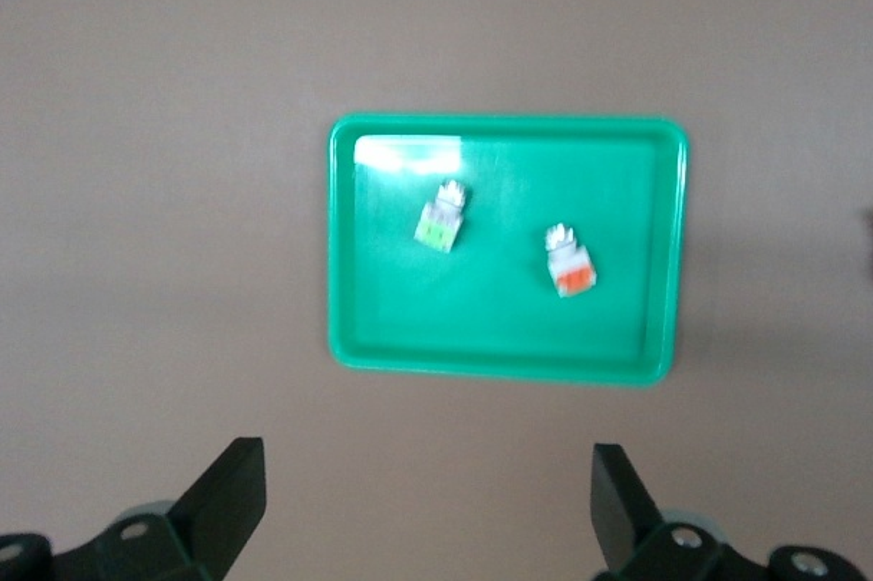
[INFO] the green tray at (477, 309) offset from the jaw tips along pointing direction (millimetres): 403
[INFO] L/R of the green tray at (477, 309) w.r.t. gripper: right
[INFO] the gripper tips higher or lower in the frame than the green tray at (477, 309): lower
